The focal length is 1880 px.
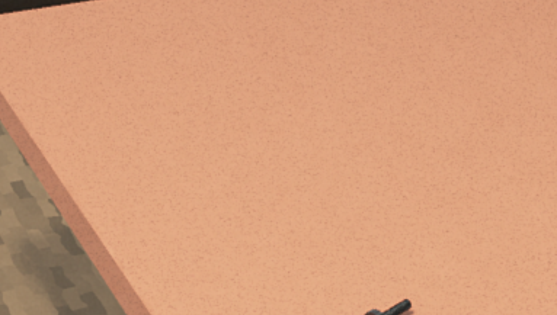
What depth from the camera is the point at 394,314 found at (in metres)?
1.00

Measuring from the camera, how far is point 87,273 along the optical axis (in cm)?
258.9

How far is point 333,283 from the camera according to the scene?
3.449 feet

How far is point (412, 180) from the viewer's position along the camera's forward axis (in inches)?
46.06
